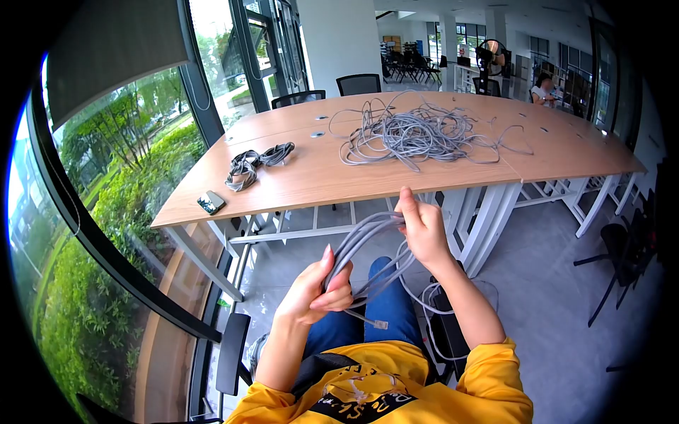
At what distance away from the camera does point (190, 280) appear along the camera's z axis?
116.9cm

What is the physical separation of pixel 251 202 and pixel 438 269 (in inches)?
22.00

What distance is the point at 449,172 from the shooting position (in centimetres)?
60.9

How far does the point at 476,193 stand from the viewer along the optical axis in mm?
1012

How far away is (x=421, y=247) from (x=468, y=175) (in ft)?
1.602

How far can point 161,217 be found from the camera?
65.3cm

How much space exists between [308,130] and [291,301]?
0.932 meters

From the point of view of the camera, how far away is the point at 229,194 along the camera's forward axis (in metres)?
0.692

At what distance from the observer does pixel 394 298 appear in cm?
56.5

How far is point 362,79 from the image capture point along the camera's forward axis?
205.5cm

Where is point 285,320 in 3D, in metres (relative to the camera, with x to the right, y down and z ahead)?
(-0.069, 0.138, 0.249)

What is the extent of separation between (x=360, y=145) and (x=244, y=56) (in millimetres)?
2263

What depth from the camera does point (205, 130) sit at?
1.204 meters

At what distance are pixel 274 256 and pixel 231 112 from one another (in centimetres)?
275.9

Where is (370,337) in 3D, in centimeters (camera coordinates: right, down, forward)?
(8.3, 33.9, 51.9)

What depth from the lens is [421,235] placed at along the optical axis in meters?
0.240

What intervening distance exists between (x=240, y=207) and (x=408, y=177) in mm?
511

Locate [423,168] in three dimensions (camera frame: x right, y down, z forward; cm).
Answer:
(25.9, -13.6, 63.9)
